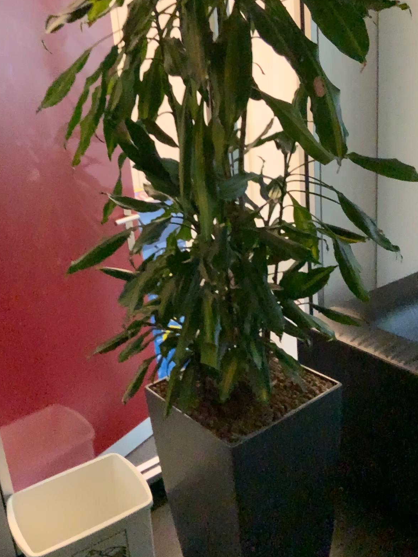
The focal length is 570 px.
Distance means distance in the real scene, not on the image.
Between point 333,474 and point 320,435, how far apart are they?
0.19 m

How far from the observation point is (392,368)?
181cm

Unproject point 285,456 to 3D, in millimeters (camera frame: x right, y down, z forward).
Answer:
(194, 449, 1442)

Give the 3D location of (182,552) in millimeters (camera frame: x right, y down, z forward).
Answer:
(-82, 845, 1779)

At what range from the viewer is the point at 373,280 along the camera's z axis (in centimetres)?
262

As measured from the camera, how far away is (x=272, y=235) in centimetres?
127

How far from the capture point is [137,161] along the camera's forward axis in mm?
1260

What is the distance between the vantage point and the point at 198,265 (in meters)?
1.17

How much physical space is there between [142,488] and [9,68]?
1474 millimetres

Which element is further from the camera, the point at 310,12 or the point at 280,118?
the point at 280,118

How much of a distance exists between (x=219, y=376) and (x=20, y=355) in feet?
3.14

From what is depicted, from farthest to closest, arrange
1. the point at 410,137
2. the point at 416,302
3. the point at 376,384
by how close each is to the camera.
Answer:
the point at 410,137, the point at 416,302, the point at 376,384

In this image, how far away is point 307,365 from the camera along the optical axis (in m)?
1.94

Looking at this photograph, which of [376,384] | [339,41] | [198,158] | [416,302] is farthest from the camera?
[416,302]

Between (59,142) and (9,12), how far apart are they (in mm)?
445

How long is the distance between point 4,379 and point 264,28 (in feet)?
4.89

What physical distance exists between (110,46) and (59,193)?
3.14ft

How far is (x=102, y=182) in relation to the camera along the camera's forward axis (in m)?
2.27

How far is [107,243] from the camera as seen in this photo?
3.68ft

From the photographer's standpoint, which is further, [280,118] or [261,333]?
[261,333]

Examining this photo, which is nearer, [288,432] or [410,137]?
[288,432]

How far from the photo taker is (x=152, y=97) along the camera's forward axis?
1258 mm

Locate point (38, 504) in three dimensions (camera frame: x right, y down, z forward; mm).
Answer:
(-576, 764, 1956)
